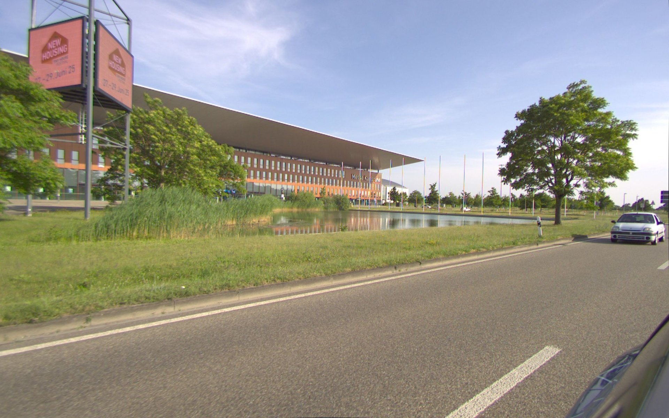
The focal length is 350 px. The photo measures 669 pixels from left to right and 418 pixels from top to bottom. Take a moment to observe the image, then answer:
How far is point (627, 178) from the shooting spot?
104 ft

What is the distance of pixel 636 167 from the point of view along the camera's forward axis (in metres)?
28.6

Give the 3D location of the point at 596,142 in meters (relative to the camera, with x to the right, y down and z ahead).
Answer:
(23.60, -5.28, 30.64)

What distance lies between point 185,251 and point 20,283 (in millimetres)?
4631

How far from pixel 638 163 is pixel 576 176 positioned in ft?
14.9

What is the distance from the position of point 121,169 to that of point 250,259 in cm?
2560

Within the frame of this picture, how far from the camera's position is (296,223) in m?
29.1

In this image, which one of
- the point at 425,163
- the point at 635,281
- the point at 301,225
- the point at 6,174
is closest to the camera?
the point at 635,281

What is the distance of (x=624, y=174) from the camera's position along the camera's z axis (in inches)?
1208

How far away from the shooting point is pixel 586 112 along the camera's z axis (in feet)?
101

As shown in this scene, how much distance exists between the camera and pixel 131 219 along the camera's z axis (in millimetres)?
14053

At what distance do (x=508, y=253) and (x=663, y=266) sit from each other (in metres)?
3.62

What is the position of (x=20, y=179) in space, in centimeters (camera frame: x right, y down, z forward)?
(-1617, -126, 1807)

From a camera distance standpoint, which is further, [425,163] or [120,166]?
[425,163]

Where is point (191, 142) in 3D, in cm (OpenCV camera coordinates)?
(-1337, -584, 3348)

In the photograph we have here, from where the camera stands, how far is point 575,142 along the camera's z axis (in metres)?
30.1

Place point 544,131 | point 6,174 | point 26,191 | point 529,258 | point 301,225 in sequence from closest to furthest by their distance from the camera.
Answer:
point 529,258 < point 6,174 < point 26,191 < point 301,225 < point 544,131

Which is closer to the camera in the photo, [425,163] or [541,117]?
[541,117]

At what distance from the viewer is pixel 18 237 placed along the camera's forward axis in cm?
1277

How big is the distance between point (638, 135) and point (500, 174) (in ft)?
36.7

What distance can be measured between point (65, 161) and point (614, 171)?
9478cm

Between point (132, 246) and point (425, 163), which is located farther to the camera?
point (425, 163)

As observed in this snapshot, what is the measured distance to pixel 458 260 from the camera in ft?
32.2
